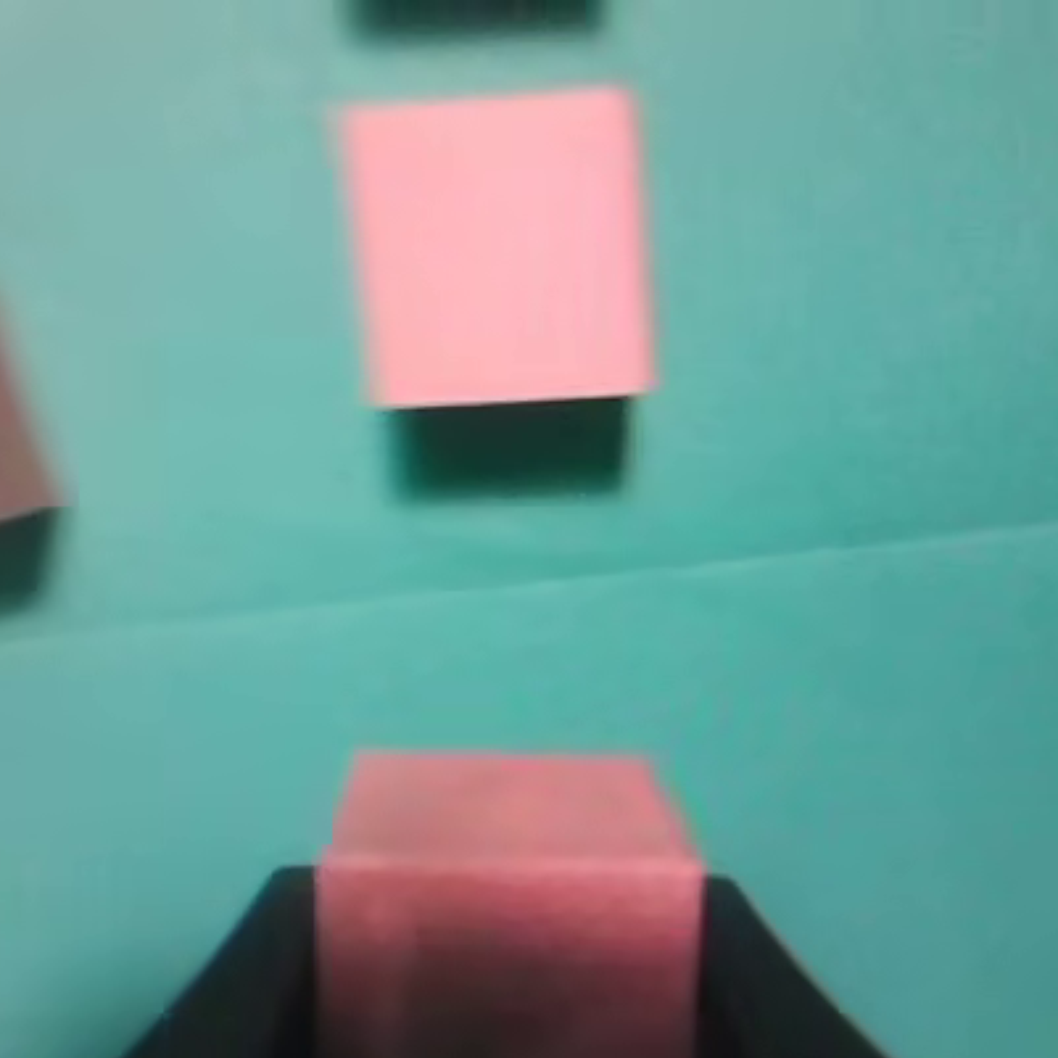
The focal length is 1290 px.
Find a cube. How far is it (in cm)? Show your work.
Pixel: (510, 898)
Opposite edges: (320, 985), (695, 985)
Size in pixels = 695 − 320 = 375 px
Actual size ≈ 2.9 cm
Depth = focal length × actual size ÷ size in pixels = 1290 × 2.9 ÷ 375 = 10.0 cm
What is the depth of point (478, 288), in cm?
14.4
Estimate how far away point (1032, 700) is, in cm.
18.5
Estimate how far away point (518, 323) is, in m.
0.144
